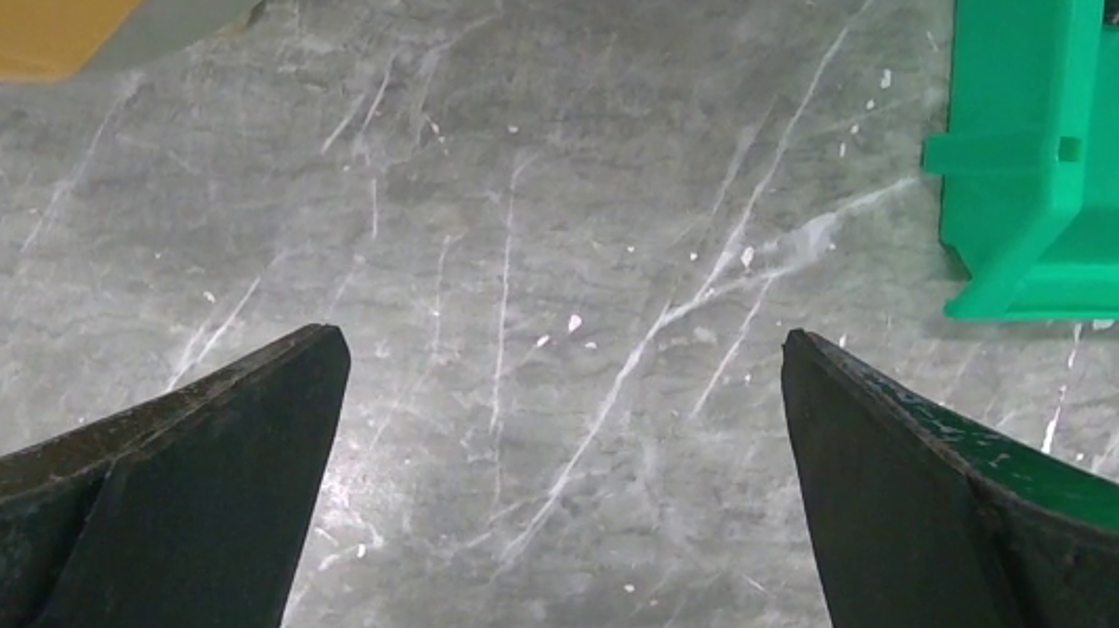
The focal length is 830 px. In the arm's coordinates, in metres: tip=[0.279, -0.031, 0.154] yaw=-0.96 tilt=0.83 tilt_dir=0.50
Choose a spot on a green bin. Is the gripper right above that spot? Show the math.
Green bin: at (1103, 152)
Spot straight below the gripper: (554, 282)
Error right in the image ≈ 0.208 m
Error up in the image ≈ 0.048 m
Image right, in the arm's axes = (cos(yaw), sin(yaw)) = (cos(-0.96), sin(-0.96)) = (0.574, -0.819)
Image up, in the arm's axes = (-sin(yaw), cos(yaw)) = (0.819, 0.574)
Move = error right × image right + error up × image up = 0.208 × (0.574, -0.819) + 0.048 × (0.819, 0.574) = (0.159, -0.143) m
Goal = tip + move = (0.279, -0.031) + (0.159, -0.143) = (0.438, -0.174) m
Length of the move = √(0.159² + (-0.143)²) = 0.214 m
Lined up (within 0.02 m)? 0.214 ≥ 0.02, so no
